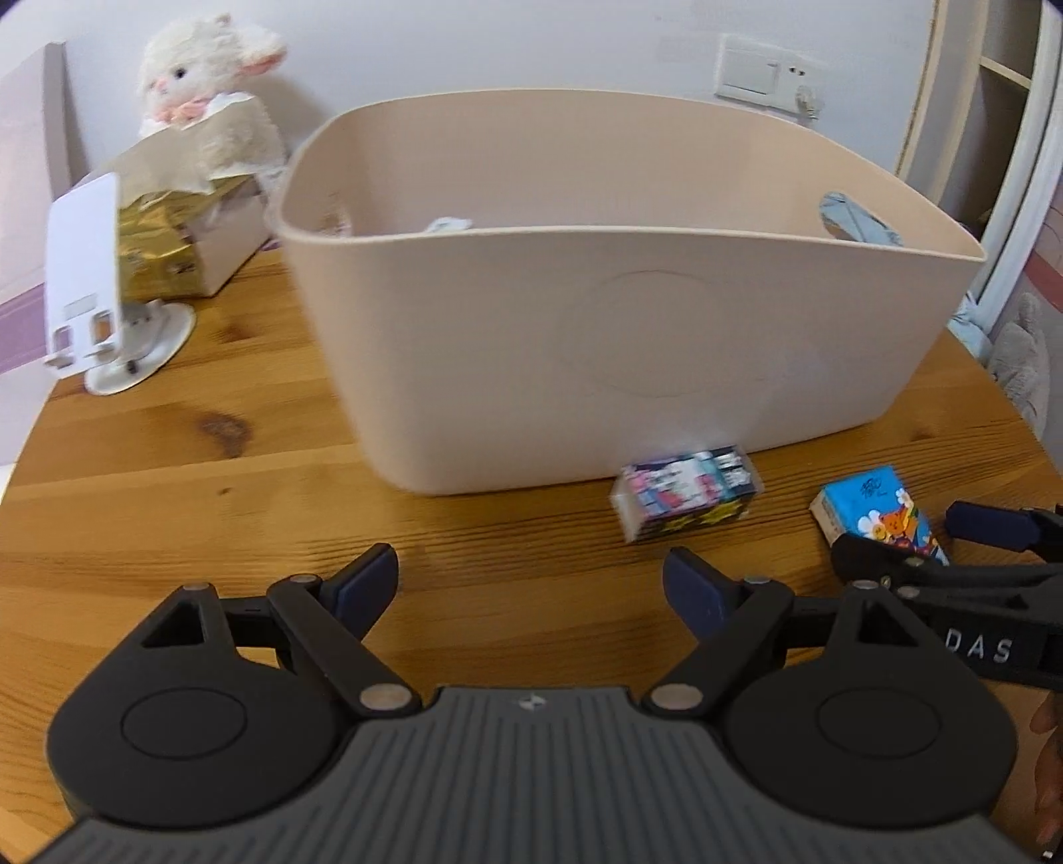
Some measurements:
Operator: Getting the gold-wrapped box at (167, 246) to the beige plastic bin at (598, 320) means moving it which way on screen, right or left?
Robot: right
Operator: For reaching the small cartoon-printed box at (688, 496), does the gold-wrapped box at (167, 246) go up or down in the picture?
Robot: down
Operator: The white plush lamb stays put; to reach it, must the beige plastic bin at (598, 320) move farther from the camera or closer to it?
Robot: farther
